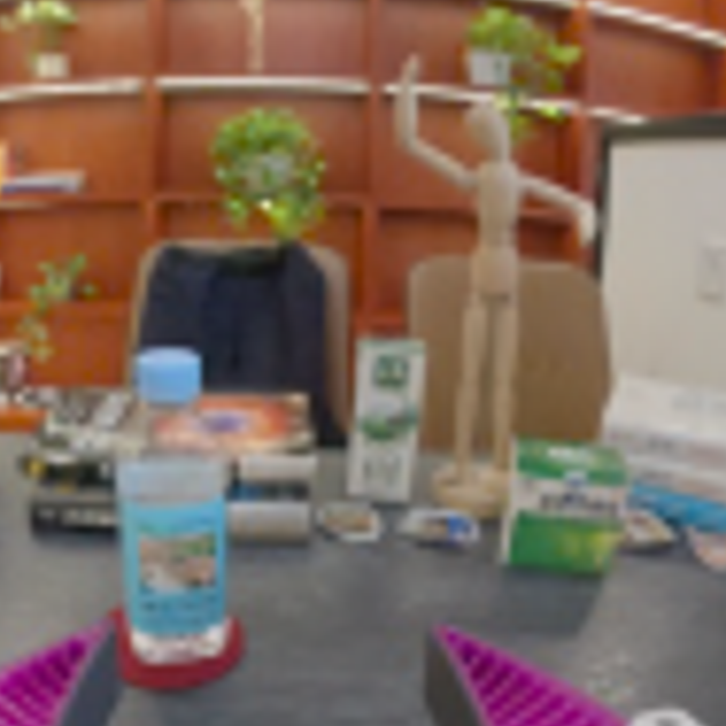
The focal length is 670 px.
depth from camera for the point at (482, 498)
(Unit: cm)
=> Around 55.4 centimetres.
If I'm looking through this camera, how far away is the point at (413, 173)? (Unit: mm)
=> Around 2462 millimetres.
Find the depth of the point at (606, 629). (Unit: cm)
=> Around 40.1 centimetres.
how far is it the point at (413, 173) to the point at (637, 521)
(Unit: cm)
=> Around 210.4 centimetres.
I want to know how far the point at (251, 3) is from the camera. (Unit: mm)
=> Around 2186 millimetres.
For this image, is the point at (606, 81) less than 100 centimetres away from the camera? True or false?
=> False.
